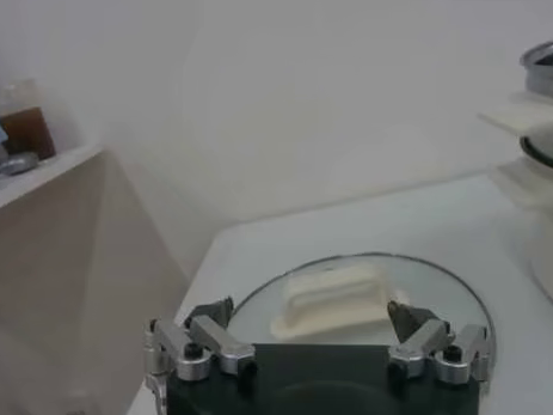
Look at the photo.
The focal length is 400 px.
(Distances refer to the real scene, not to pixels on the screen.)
Tell me the distance between the spot at (418,11) and the spot at (86,252). Use a full sentence.
Answer: The segment joining the spot at (418,11) and the spot at (86,252) has a length of 736 millimeters.
The lid seen at (438,288) and the spot at (90,263): which of them is farther from the lens? Use a full sentence.
Answer: Ranking the lid seen at (438,288) and the spot at (90,263) by depth, the farther comes out as the spot at (90,263).
Tell me how far into the scene the spot at (86,252) sits, measured from the camera. Use a full sentence.
Answer: The spot at (86,252) has a depth from the camera of 804 millimeters.
Please give distance of the lid seen at (438,288) from the spot at (423,257). Use a full sentence.
Answer: The estimated distance from the spot at (423,257) to the lid seen at (438,288) is 66 millimeters.
